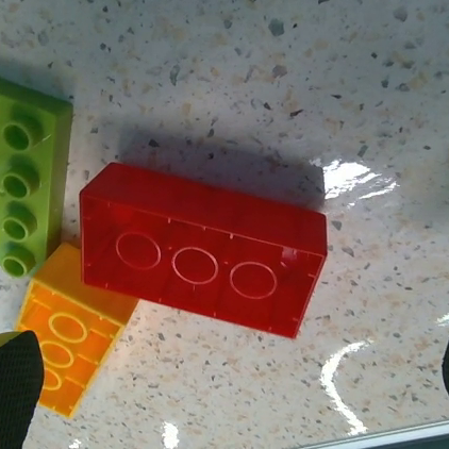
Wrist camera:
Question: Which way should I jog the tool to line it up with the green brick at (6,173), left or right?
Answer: It's left for the green brick at (6,173).

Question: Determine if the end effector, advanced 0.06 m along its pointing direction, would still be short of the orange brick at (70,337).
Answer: no

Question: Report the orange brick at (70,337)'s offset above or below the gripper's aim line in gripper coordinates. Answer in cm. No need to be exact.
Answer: Move the gripper 3 cm down.

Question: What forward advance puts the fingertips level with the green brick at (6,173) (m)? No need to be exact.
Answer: 0.04 m from the fingertips.

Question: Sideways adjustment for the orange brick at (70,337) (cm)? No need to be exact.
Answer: Close to 6 cm left.

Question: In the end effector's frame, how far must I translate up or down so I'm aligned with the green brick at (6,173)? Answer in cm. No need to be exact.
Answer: It's 3 cm up in the gripper's frame.

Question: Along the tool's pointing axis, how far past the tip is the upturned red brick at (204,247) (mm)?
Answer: Around 24 mm to go.

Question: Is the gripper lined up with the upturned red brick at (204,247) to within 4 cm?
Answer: yes

